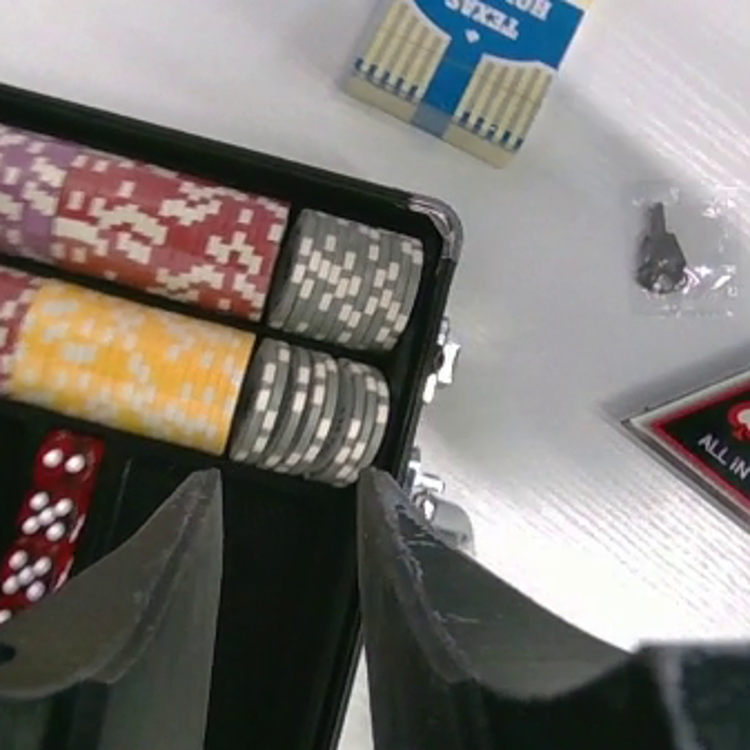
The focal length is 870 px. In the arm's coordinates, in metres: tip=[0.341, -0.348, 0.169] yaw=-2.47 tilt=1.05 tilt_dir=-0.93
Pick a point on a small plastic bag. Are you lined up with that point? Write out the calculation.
Small plastic bag: pixel (684, 265)
Going straight down, the gripper lands at: (272, 515)
Error right in the image: about 0.152 m
Error up in the image: about 0.090 m
Image right, in the arm's axes = (cos(yaw), sin(yaw)) = (cos(-2.47), sin(-2.47)) = (-0.783, -0.622)
Image up, in the arm's axes = (-sin(yaw), cos(yaw)) = (0.622, -0.783)
Move = error right * image right + error up * image up = 0.152 * (-0.783, -0.622) + 0.090 * (0.622, -0.783) = (-0.063, -0.165) m
New position = tip + move = (0.341, -0.348) + (-0.063, -0.165) = (0.278, -0.513) m
Distance to move = sqrt((-0.063)^2 + (-0.165)^2) = 0.177 m
Lined up (within 0.02 m)? 0.177 >= 0.02, so no
